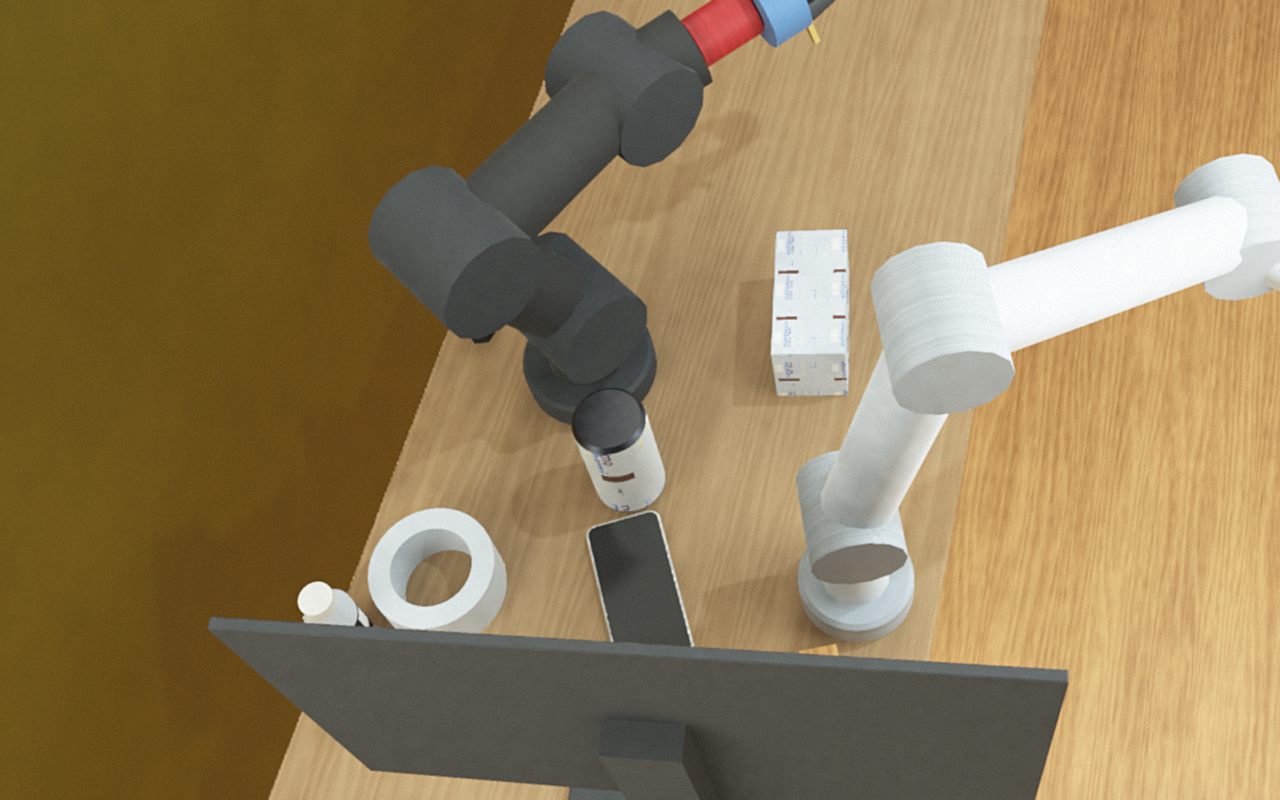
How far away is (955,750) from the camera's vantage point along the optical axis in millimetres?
915

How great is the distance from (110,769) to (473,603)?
579 mm

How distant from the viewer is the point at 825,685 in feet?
2.743

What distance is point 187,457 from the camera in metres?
1.621

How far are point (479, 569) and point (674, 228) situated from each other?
0.430 metres

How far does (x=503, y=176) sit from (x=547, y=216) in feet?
0.168

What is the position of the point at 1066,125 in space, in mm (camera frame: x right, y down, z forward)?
(777, -500, 2616)

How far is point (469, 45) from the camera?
2.185 meters

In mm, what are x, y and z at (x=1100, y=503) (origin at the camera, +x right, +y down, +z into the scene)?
(719, 162, 2241)

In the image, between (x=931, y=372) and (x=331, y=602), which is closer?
(x=931, y=372)

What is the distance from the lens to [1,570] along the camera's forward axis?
4.433ft

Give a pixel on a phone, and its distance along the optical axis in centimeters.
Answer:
(638, 581), 128.5 centimeters

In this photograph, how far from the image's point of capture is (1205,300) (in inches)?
94.11

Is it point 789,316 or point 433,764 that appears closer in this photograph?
point 433,764

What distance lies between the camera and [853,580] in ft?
3.723

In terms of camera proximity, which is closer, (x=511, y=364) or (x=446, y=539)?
(x=446, y=539)

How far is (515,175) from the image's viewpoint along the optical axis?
116.1cm

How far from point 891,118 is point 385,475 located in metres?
0.978
